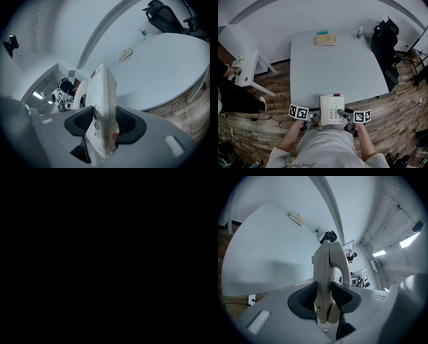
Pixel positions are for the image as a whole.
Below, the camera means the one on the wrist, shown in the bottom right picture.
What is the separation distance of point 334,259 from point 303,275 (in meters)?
0.252

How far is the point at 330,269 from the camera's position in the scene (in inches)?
4.38

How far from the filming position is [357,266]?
3725mm

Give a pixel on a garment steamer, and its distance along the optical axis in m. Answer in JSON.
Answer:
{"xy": [327, 281], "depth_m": 0.105}

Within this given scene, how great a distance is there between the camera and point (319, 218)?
978mm

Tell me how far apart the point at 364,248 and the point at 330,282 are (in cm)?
500.7

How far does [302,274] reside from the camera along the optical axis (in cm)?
28.8

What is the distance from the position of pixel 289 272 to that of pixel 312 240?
604 millimetres

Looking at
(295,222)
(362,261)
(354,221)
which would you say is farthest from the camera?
(362,261)

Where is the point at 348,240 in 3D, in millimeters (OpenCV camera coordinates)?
(1310, -1019, 2354)

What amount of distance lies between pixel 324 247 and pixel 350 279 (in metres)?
0.097

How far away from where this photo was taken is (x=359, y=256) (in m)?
3.704

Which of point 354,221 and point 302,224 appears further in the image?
point 354,221

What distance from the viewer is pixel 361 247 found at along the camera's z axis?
3.630m

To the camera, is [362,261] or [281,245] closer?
[281,245]

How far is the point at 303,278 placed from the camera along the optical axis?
0.275 metres

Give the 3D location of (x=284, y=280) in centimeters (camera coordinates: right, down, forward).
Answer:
(-17.0, 9.4, 17.3)

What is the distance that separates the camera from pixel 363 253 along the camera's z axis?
357.4cm
